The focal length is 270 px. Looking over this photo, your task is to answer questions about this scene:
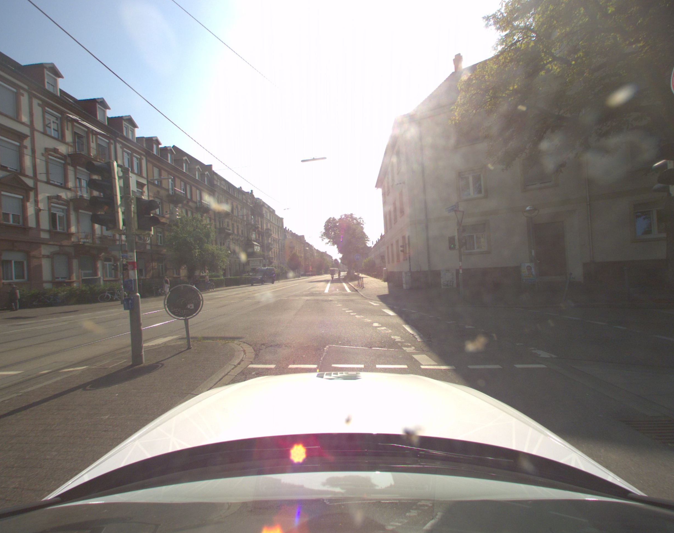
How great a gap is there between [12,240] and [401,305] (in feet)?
82.3

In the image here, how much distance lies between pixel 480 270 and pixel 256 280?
106 ft

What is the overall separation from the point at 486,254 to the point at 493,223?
1647 mm

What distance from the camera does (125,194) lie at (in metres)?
4.53

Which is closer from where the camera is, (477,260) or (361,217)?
(477,260)

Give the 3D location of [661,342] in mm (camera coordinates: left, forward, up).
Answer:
(-5572, 4627, -1290)

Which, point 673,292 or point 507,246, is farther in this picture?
point 507,246

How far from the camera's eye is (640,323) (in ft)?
18.8

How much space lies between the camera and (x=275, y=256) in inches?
3132

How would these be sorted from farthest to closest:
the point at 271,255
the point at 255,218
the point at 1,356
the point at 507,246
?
the point at 271,255
the point at 255,218
the point at 507,246
the point at 1,356

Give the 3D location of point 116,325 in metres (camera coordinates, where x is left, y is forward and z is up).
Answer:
(7.78, 9.35, -2.04)

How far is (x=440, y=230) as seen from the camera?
618 inches

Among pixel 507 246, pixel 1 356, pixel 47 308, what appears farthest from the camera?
pixel 47 308

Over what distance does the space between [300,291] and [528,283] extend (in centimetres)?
1423

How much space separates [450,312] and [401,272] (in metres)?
11.3

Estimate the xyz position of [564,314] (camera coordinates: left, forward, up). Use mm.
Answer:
(-6138, 7277, -1281)

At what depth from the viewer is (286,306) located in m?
11.9

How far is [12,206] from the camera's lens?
17822 millimetres

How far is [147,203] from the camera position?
4.58m

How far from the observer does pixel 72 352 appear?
576cm

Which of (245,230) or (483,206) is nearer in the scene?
(483,206)

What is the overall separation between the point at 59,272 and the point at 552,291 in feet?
105

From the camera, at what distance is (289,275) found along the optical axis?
71070 mm
